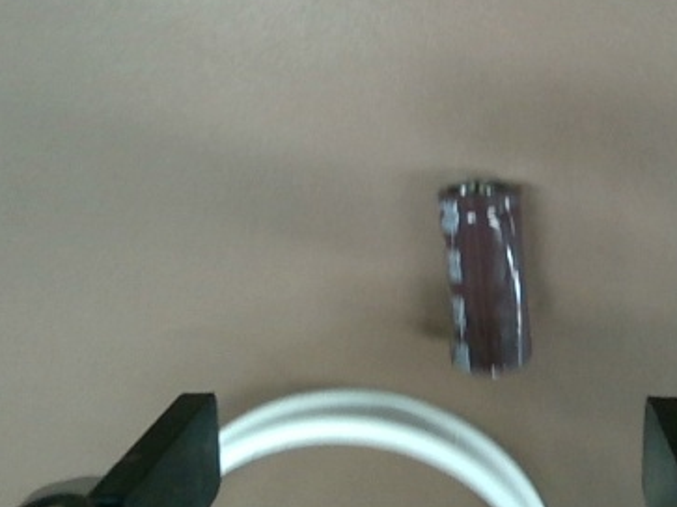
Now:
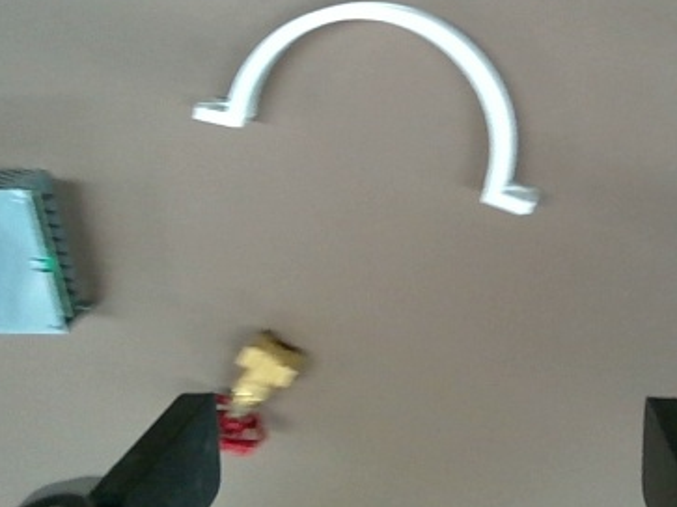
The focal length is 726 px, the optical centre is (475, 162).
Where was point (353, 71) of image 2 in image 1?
[332, 483]
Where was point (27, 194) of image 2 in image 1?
out of view
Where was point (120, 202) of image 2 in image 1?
out of view
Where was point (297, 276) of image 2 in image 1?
out of view
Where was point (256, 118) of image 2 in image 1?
out of view
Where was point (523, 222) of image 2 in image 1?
out of view
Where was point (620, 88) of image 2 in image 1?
out of view
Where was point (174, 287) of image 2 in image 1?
out of view
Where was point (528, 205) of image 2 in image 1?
out of view
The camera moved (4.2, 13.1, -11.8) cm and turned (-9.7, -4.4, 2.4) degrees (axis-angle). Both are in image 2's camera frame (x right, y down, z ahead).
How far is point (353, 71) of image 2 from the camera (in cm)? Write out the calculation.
In image 1: (332, 483)
Lens distortion: small
Without the rotation = (332, 483) rotated by (9.7, 4.4, -2.4) degrees = (406, 347)
Shift in y = 347 − 71 = 276 px
Pixels from centre = 347 − 162 = 185 px
Depth = (focal length × move down − pixels from centre × move ahead) / shift = (726 × 13.1 − 185 × (-11.8)) / 276 = (9510.6 − (-2183)) / 276 = 11693.6 / 276 = 42.4 cm
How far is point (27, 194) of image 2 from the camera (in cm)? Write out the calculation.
In image 1: out of view, so can't triangulate
Depth by eye ≈ 42.3 cm
